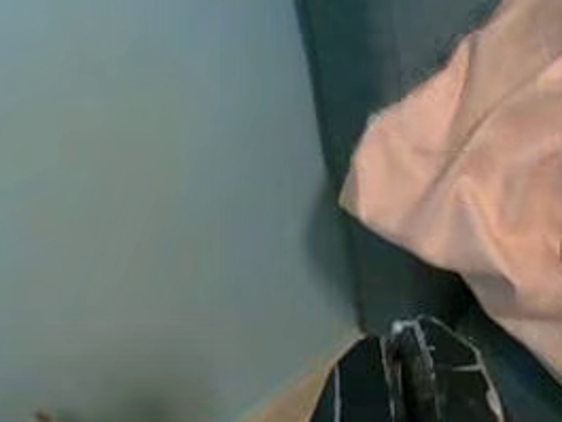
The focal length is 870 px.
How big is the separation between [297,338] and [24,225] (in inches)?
15.05

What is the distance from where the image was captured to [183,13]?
0.547 metres

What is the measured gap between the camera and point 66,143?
0.555 m

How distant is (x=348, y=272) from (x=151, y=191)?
0.300 metres

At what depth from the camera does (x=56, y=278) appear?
0.621 m

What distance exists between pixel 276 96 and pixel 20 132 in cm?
19.0

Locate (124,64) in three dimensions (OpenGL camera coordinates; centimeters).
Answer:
(-9.4, 8.8, -54.4)

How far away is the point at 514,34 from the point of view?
1.752 ft

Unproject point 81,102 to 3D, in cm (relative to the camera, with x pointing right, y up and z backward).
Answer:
(-12.0, 6.5, -54.4)

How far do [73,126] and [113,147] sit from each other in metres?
0.036

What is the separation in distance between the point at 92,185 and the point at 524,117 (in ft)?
0.923

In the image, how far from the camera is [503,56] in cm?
53.2

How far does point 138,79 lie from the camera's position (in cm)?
55.7

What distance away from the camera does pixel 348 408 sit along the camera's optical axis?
0.086m

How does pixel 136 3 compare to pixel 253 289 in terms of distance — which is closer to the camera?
pixel 136 3

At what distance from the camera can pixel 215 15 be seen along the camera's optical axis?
0.562m

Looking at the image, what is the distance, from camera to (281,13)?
1.946ft

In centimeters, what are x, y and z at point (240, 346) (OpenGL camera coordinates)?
(-3.7, -13.0, -83.1)

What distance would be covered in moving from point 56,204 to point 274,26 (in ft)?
0.613
